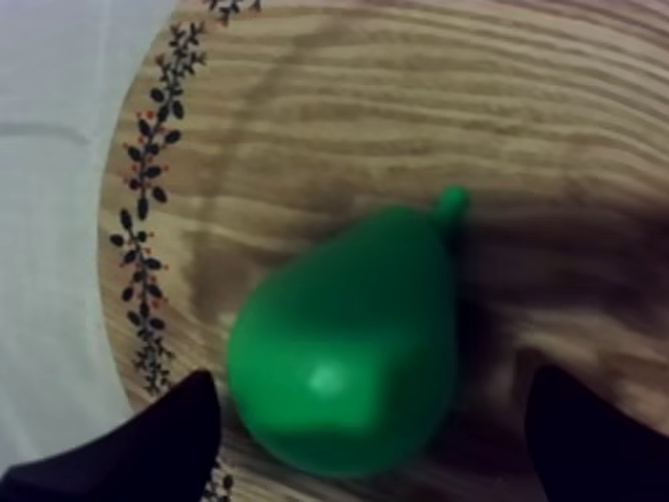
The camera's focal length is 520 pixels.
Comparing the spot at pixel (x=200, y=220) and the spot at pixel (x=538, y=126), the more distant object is the spot at pixel (x=200, y=220).
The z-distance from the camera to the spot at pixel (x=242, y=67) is 195 millimetres.
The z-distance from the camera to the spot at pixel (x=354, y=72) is 181 millimetres.
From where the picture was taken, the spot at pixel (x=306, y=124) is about 191 millimetres away.
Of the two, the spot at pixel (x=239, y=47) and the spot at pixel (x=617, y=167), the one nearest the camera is the spot at pixel (x=617, y=167).
